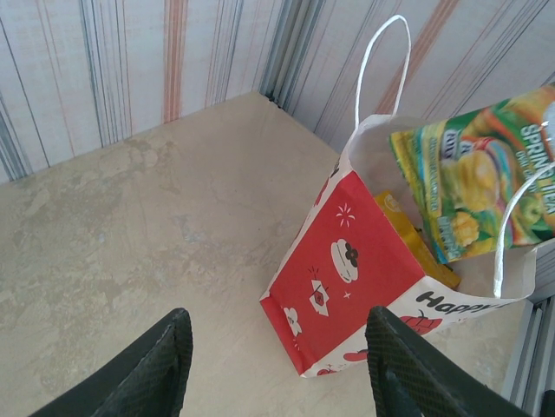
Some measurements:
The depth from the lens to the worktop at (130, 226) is 489 millimetres.
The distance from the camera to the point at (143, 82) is 547 millimetres.
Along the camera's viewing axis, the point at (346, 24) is 660 millimetres out.
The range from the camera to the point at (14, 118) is 430 millimetres.
